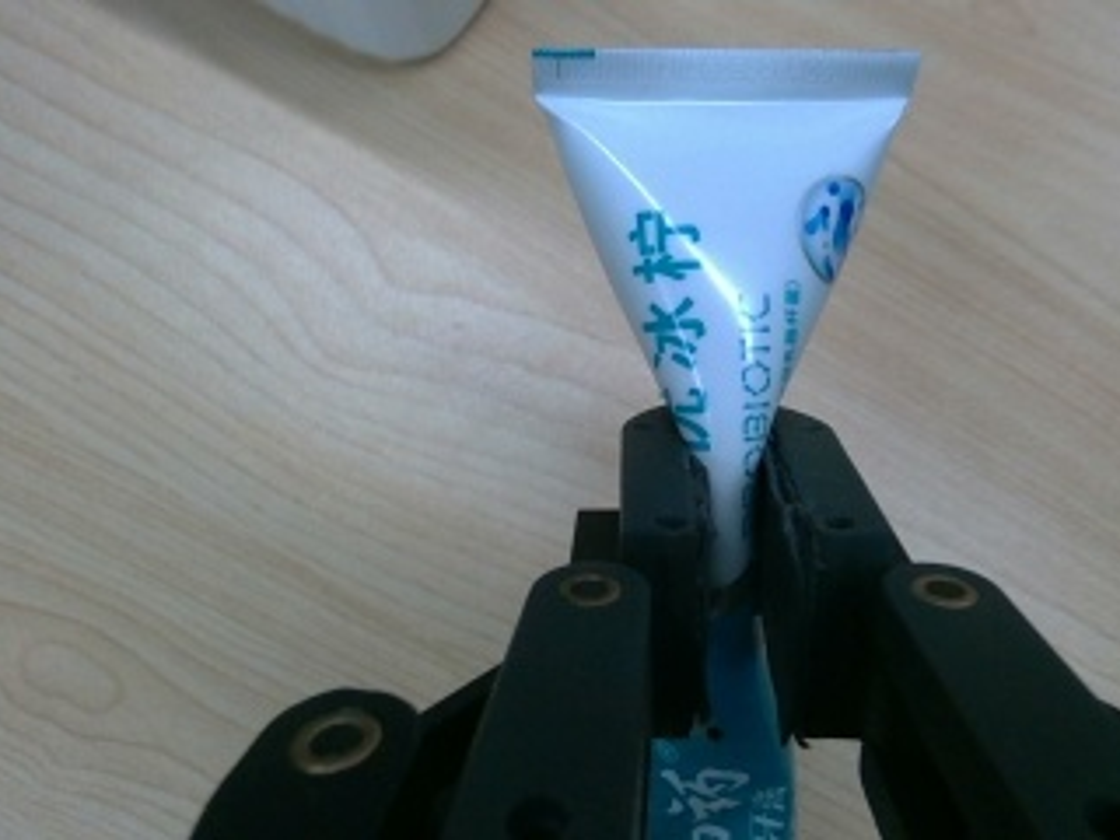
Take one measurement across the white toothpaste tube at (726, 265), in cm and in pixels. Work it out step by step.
Actual size ~ 6.1 cm
Endpoints: (726, 50), (726, 586)
Apparent size = 586 - 50 = 536 px
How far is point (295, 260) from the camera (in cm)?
19.9
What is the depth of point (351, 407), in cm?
19.2
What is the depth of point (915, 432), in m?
0.202
